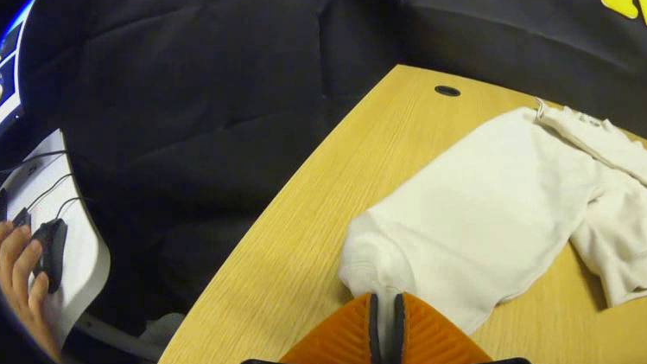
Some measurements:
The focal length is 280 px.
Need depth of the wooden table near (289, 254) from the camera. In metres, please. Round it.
0.21
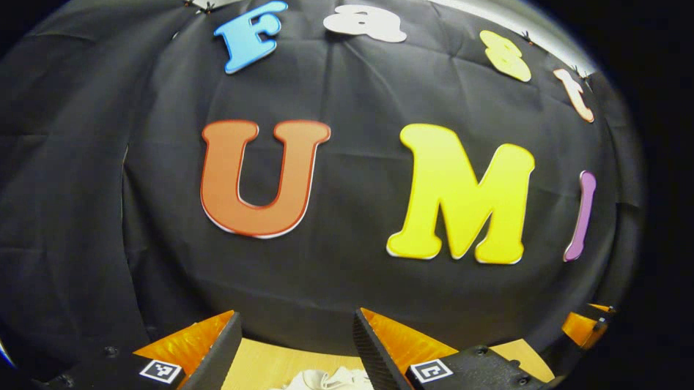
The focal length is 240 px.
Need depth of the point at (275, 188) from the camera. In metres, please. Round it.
0.44
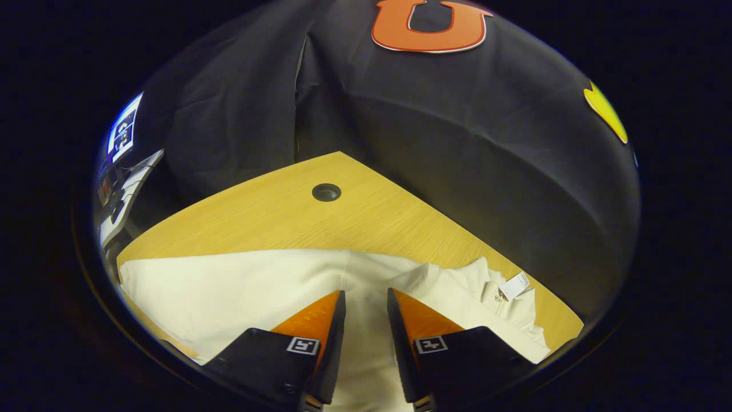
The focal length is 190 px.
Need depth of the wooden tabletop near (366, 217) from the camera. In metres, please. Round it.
0.31
